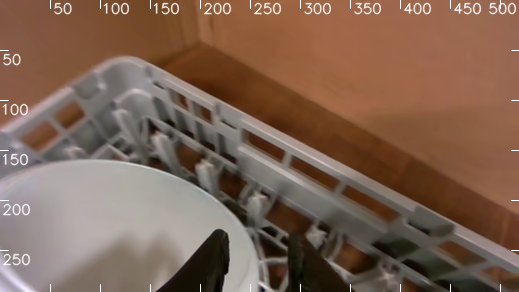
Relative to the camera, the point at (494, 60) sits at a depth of 22.7 cm.
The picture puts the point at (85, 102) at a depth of 27.7 cm.
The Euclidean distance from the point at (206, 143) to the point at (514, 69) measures 30.5 cm.
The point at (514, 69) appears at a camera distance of 22.3 cm.
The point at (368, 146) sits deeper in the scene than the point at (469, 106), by 9.2 cm.
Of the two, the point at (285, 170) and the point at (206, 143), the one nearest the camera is the point at (285, 170).
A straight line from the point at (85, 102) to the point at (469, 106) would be 39.8 cm long.
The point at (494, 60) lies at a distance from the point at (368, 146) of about 16.0 cm.
